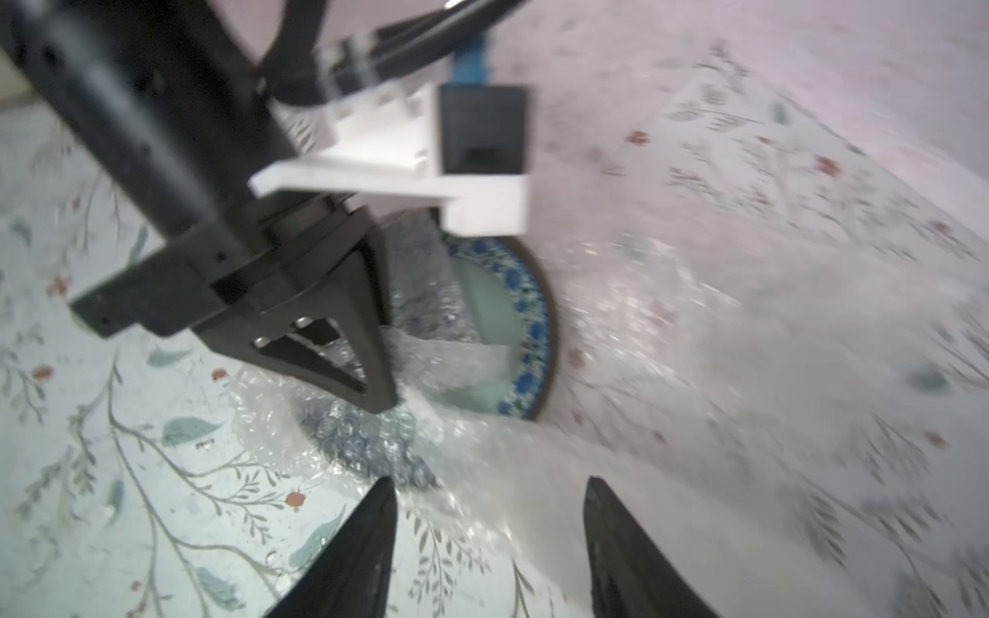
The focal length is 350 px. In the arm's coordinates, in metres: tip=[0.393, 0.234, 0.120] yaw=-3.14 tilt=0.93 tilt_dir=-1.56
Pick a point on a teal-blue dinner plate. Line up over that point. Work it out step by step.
Teal-blue dinner plate: pixel (517, 326)
Going straight down, the gripper lands at: (493, 496)
Error right in the picture ≈ 0.014 m
Error up in the picture ≈ 0.088 m
Picture right, in the arm's axes = (cos(yaw), sin(yaw)) = (cos(-3.14), sin(-3.14)) = (-1.000, -0.002)
Picture up, in the arm's axes = (-sin(yaw), cos(yaw)) = (0.002, -1.000)
Move = error right × picture right + error up × picture up = 0.014 × (-1.000, -0.002) + 0.088 × (0.002, -1.000) = (-0.014, -0.088) m
Target = tip + move = (0.393, 0.234) + (-0.014, -0.088) = (0.379, 0.146) m
Distance to move = √((-0.014)² + (-0.088)²) = 0.089 m
Lined up already (within 0.02 m)? 0.089 ≥ 0.02, so no
